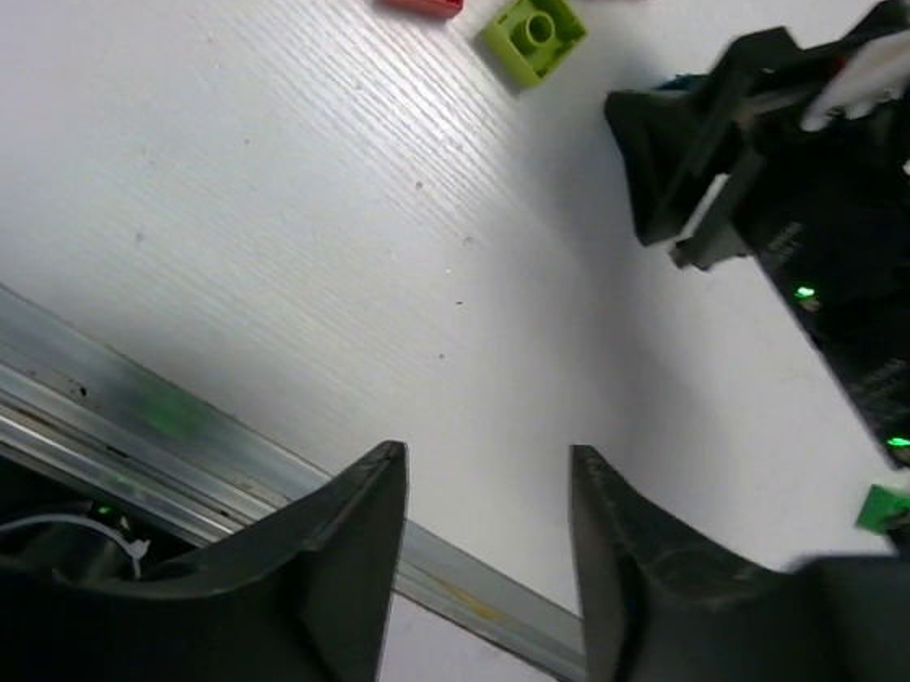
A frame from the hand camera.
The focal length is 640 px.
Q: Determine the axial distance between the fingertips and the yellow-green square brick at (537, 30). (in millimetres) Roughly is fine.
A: 216 mm
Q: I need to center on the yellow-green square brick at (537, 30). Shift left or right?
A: Right
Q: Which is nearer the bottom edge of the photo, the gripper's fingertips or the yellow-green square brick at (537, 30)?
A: The gripper's fingertips
